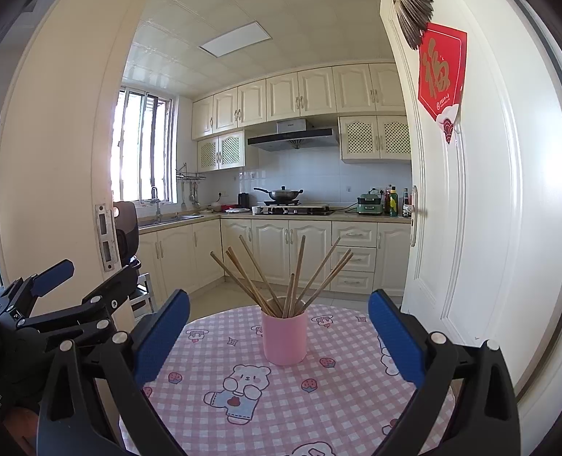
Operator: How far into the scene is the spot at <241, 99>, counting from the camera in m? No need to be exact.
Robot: 2.2 metres.
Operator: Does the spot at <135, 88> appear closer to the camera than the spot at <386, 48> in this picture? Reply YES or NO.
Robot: NO.
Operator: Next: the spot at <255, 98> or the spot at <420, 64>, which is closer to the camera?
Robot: The spot at <420, 64>.
